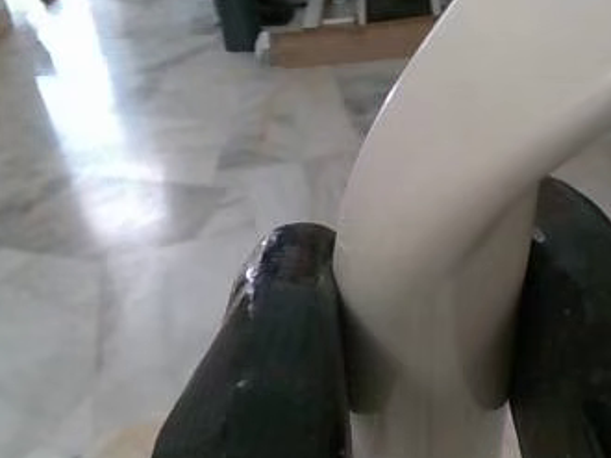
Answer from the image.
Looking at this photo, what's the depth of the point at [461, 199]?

2.5 in

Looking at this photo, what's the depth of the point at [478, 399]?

3.3 in

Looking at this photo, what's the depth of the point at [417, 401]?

3.2 in

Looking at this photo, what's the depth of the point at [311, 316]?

2.8 in

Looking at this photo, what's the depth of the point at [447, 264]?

2.6 in

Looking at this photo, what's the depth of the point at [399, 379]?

3.2 in

